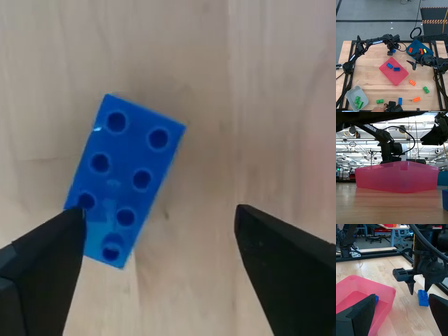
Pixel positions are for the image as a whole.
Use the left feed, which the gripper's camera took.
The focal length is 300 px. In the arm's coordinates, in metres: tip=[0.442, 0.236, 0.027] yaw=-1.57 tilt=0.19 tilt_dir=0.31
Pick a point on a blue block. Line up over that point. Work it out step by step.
Blue block: at (127, 177)
Going straight down, the gripper lands at: (160, 207)
Error right in the image ≈ -0.012 m
Error up in the image ≈ 0.017 m
Image right, in the arm's axes = (cos(yaw), sin(yaw)) = (cos(-1.57), sin(-1.57)) = (0.001, -1.000)
Image up, in the arm's axes = (-sin(yaw), cos(yaw)) = (1.000, 0.001)
Move = error right × image right + error up × image up = -0.012 × (0.001, -1.000) + 0.017 × (1.000, 0.001) = (0.017, 0.012) m
Target = tip + move = (0.442, 0.236) + (0.017, 0.012) = (0.459, 0.248) m
Distance to move = √(0.017² + 0.012²) = 0.021 m
Lined up already (within 0.02 m)? 0.021 ≥ 0.02, so no
